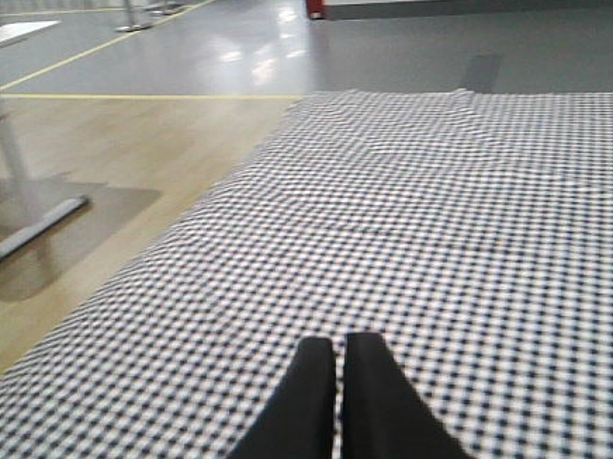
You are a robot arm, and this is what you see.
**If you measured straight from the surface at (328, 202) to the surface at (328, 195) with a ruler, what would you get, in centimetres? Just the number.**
2.8

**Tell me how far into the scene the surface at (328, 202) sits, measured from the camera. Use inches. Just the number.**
49.2

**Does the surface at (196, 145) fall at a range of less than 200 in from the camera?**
yes

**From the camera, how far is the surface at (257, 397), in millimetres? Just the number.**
802

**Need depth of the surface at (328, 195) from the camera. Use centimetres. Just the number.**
127.4

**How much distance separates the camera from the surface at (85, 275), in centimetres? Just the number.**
217.6

